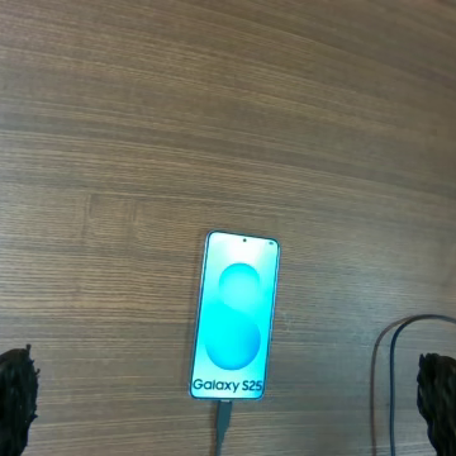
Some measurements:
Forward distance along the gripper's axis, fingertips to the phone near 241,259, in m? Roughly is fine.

~0.25 m

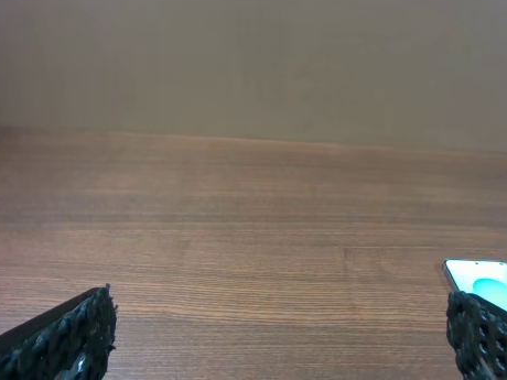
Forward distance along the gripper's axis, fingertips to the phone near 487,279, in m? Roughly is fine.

~0.20 m

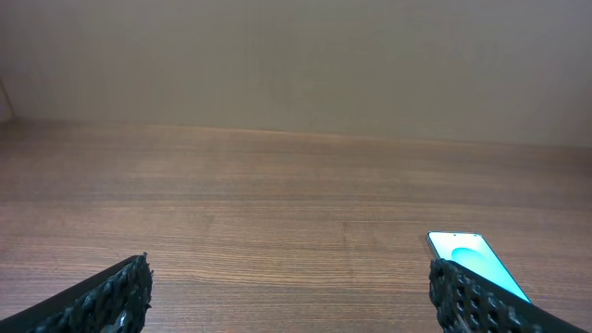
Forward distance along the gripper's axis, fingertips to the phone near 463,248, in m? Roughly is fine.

~0.20 m

